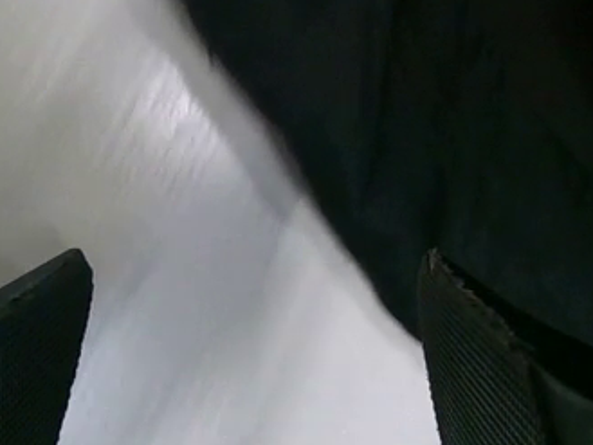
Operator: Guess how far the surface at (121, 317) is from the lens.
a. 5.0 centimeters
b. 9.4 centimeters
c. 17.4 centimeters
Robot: c
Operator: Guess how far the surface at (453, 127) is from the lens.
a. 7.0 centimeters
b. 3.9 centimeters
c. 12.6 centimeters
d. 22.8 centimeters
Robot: d
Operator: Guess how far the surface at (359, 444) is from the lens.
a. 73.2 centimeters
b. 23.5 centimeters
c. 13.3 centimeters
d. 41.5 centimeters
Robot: b
